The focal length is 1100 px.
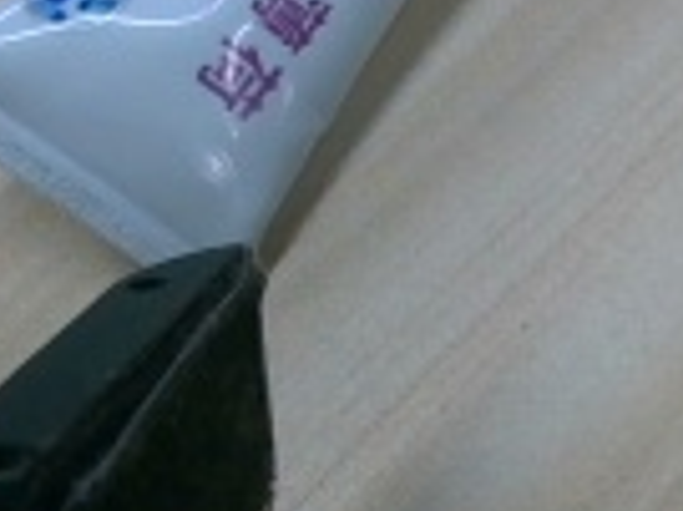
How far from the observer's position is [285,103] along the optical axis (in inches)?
5.38

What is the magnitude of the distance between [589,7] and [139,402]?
0.093 m

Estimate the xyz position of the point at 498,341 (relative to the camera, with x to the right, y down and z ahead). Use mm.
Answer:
(18, 10, 128)

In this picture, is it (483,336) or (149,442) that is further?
(483,336)

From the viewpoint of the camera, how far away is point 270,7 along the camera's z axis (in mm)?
136

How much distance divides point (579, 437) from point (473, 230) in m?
0.029

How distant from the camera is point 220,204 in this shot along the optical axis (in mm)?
137

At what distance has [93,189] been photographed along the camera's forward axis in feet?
0.457

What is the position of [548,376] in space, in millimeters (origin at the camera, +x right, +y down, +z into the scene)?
(24, 14, 124)

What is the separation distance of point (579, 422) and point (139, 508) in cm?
5.9

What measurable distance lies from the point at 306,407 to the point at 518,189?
3.7 cm

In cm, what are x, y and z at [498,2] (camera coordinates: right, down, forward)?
(2.2, -3.5, 14.9)

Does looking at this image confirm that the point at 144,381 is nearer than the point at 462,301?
Yes

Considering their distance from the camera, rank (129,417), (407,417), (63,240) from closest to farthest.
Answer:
(129,417)
(407,417)
(63,240)

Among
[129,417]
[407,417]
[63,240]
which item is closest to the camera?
[129,417]

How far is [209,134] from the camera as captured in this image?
5.36 inches

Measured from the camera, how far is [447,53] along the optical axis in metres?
0.147

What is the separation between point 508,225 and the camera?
13.4cm

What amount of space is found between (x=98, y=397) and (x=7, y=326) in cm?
7.1

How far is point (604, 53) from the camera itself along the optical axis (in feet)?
0.466

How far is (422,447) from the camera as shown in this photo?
124 millimetres

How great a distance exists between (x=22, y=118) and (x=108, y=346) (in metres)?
0.064

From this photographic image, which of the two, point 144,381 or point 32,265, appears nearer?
point 144,381
